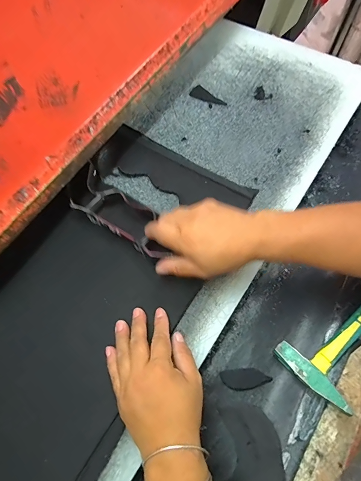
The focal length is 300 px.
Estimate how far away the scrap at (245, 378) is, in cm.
37.8
